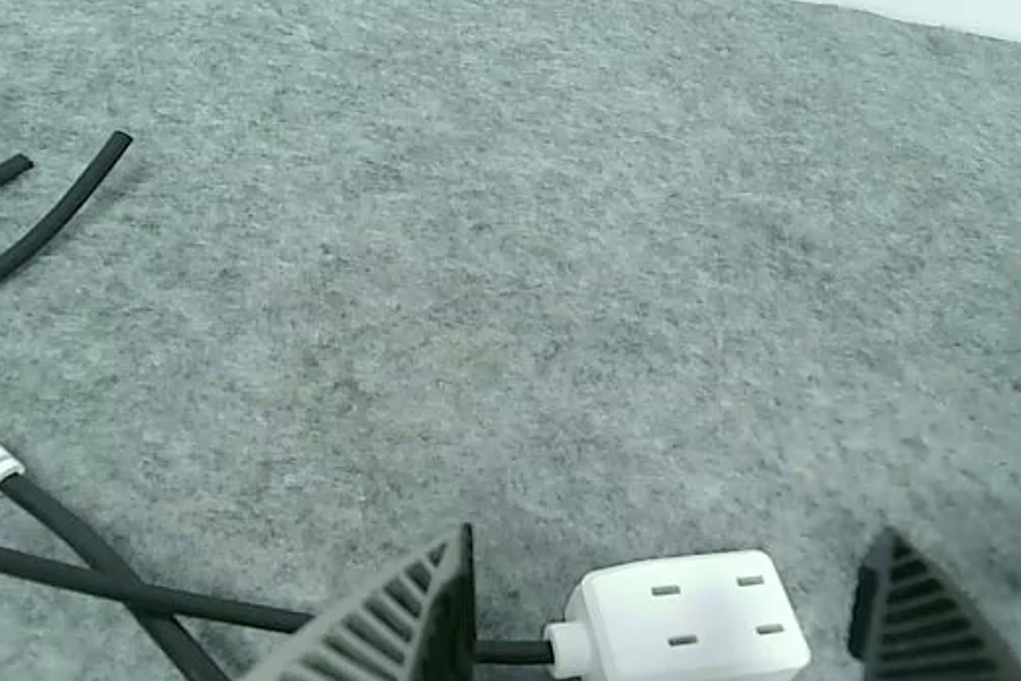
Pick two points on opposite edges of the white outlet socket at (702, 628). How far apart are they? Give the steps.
Real span ≈ 5.5 cm
Edge pixels: (552, 652), (793, 615)
Span in pixels = √((793 − 552)² + (652 − 615)²) = 244 px
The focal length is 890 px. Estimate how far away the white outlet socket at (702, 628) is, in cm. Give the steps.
Distance = focal length × real span / span in pixels = 890 × 5.5 / 244 = 20.1 cm
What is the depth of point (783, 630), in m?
0.20
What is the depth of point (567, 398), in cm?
24.8
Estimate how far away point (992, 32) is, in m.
0.48
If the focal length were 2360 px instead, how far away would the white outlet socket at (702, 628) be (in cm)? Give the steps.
Distance = focal length × real span / span in pixels = 2360 × 5.5 / 244 = 53.2 cm
